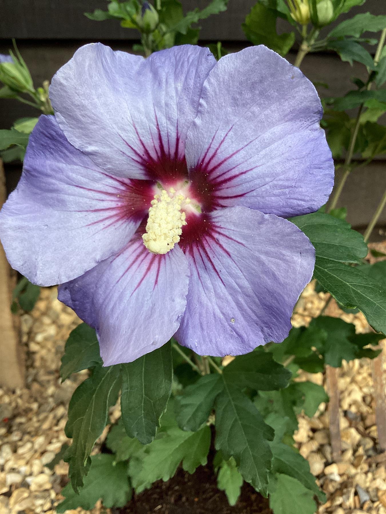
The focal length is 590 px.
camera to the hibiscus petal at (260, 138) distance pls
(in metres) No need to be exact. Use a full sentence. From where the picture was taken, the hibiscus petal at (260, 138) is about 0.19 m away.
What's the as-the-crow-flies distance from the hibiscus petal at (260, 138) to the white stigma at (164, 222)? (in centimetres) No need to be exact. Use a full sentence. The Euclidean distance from the hibiscus petal at (260, 138) to the white stigma at (164, 222) measures 4 cm.
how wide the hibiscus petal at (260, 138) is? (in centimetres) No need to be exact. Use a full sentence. For the hibiscus petal at (260, 138), the width is 5 cm.
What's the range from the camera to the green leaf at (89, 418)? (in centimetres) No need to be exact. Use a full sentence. Along the camera's viewing axis, the green leaf at (89, 418) is 23 cm out.
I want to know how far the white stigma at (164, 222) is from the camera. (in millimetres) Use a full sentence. The white stigma at (164, 222) sits 206 mm from the camera.
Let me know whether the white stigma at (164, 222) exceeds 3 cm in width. no
